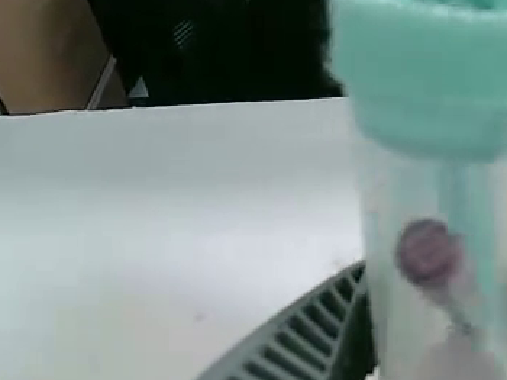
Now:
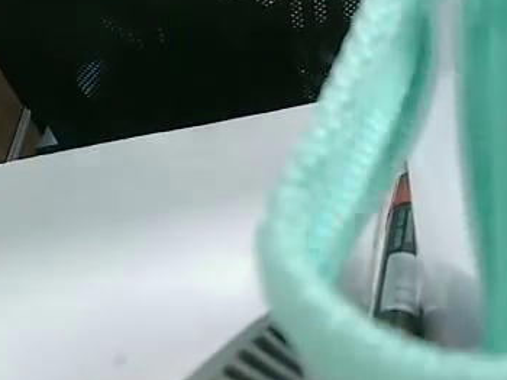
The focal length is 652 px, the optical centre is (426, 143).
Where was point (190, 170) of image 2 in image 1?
[270, 140]
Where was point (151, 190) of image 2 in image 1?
[233, 155]
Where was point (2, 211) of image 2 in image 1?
[95, 158]
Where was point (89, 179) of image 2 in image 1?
[176, 137]
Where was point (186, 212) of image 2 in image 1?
[264, 180]
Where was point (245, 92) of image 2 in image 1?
[325, 68]
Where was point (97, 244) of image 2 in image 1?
[181, 201]
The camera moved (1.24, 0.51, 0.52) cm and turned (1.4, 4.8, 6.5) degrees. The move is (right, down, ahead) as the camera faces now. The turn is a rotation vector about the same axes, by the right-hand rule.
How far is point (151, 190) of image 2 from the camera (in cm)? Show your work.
Same point in image 1: (233, 155)
Lens distortion: small
With the camera's turn undone = (233, 155) rotated by (-1.4, -4.8, -6.5) degrees = (175, 197)
Disparity in x = 175 - 151 = 24 px
Pixels from centre = 175 - 426 = -251 px
Depth = (focal length × move right - pixels from centre × move ahead) / disparity = (652 × 1.24 - (-251) × 0.52) / 24 = (808.48 - (-130.52)) / 24 = 939 / 24 = 39.1 cm
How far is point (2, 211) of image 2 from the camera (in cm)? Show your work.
Same point in image 1: (95, 158)
Lens distortion: small
With the camera's turn undone = (95, 158) rotated by (-1.4, -4.8, -6.5) degrees = (28, 217)
Disparity in x = 28 - 2 = 26 px
Pixels from centre = 28 - 426 = -398 px
Depth = (focal length × move right - pixels from centre × move ahead) / disparity = (652 × 1.24 - (-398) × 0.52) / 26 = (808.48 - (-206.96)) / 26 = 1015.44 / 26 = 39.1 cm
